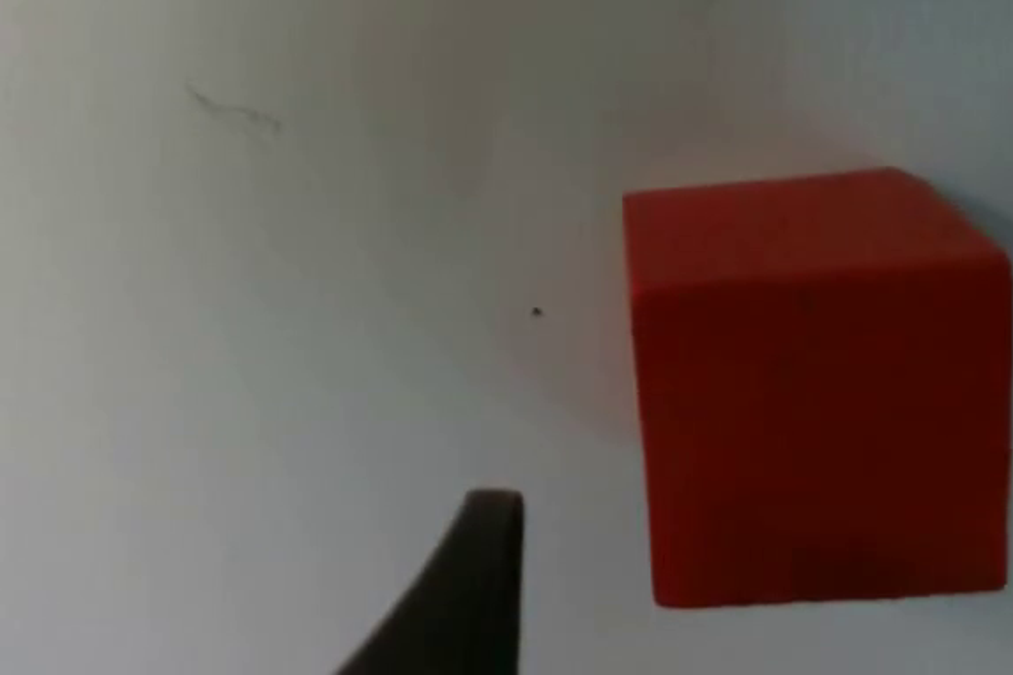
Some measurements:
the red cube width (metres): 0.048
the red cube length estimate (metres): 0.069
